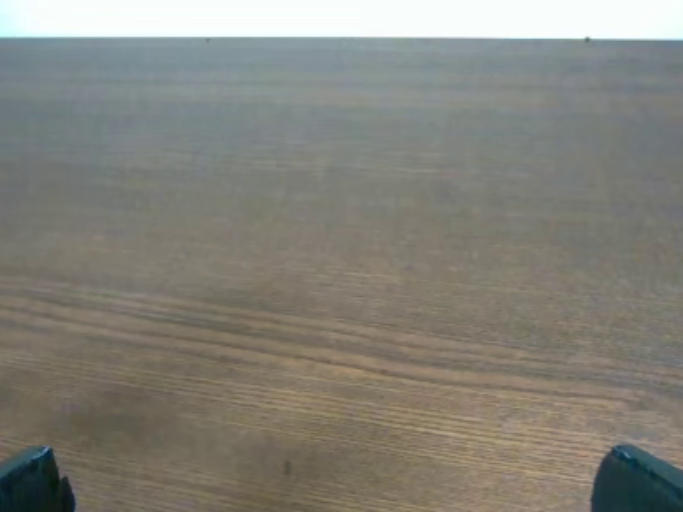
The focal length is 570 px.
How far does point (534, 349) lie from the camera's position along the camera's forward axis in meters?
0.29

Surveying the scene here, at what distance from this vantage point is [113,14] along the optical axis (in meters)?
0.63

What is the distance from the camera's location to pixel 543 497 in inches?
9.09

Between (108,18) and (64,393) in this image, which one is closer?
(64,393)

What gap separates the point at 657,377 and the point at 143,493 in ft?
0.79

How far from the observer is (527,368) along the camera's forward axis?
10.97 inches

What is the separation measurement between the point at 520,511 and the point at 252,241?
0.712ft

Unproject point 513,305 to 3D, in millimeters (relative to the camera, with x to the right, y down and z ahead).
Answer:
(92, 27, 310)

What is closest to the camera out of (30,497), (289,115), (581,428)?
(30,497)

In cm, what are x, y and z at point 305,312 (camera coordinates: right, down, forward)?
(-2.0, 3.1, 31.5)

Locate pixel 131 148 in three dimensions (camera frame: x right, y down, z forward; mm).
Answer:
(-171, -87, 460)

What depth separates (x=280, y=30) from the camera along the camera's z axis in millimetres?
606

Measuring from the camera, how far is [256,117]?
1.588ft

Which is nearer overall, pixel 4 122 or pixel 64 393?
pixel 64 393

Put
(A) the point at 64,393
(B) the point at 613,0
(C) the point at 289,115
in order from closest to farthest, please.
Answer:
1. (A) the point at 64,393
2. (C) the point at 289,115
3. (B) the point at 613,0

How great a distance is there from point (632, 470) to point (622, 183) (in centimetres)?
34.3

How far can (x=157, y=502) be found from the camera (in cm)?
23.8

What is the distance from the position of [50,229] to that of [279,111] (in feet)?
0.68

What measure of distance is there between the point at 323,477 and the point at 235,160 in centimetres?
26.7

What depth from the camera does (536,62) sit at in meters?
0.53

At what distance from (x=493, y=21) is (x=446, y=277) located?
348 millimetres

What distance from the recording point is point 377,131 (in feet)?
1.49

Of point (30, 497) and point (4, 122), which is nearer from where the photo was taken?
point (30, 497)
